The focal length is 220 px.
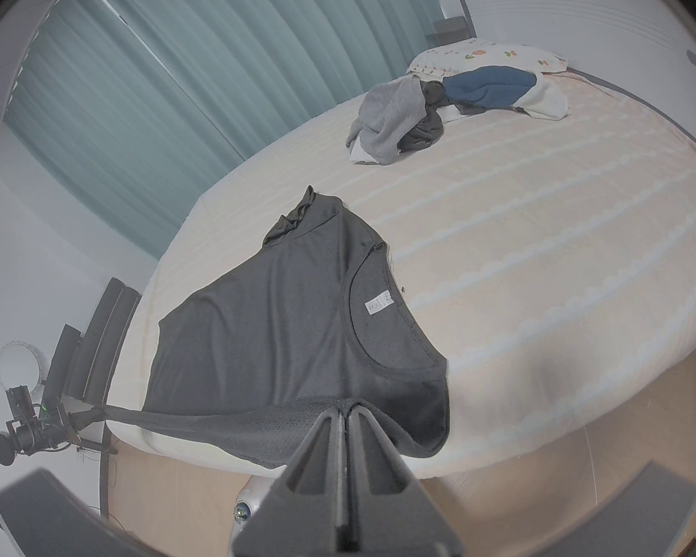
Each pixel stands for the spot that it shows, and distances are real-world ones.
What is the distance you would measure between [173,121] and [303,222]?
168.4 cm

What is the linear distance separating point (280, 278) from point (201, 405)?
0.247m

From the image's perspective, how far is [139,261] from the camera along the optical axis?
1893 millimetres

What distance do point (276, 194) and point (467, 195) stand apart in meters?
0.488

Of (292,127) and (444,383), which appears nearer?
(444,383)

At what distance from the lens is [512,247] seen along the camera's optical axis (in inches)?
8.64

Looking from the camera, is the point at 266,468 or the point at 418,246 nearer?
the point at 266,468

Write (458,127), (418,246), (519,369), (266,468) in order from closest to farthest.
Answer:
(519,369) → (266,468) → (418,246) → (458,127)

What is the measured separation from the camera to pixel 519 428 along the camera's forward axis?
132mm

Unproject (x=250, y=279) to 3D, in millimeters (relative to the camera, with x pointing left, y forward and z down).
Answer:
(185, 395, 0)

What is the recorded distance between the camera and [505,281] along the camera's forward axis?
20.4 centimetres

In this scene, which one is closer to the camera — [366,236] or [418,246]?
[418,246]

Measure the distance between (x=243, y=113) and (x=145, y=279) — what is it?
2.093m

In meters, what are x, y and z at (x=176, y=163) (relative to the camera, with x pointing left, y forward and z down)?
(1.334, 1.346, -0.934)

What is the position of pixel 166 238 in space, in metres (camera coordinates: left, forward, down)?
(1.902, 1.889, -0.452)

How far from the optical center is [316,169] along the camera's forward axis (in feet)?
1.843

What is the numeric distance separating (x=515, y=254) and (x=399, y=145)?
332 millimetres

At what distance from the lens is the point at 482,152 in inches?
13.02

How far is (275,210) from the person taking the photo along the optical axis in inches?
20.58

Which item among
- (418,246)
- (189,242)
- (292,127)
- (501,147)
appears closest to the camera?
(418,246)

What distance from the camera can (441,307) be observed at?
0.222 m

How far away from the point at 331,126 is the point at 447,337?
35.72 inches

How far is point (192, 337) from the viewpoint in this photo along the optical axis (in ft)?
1.263
